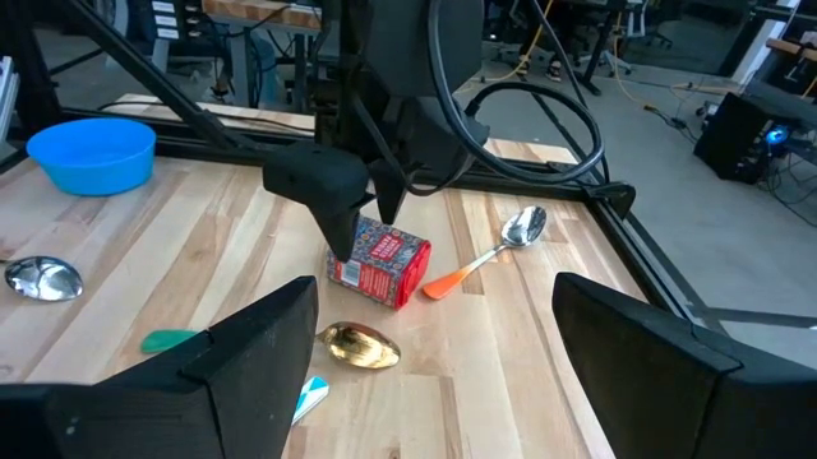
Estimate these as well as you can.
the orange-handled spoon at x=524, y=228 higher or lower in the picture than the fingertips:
higher
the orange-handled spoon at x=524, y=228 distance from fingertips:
397 mm
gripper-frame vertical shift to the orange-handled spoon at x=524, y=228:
down 115 mm
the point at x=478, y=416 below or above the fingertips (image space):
below
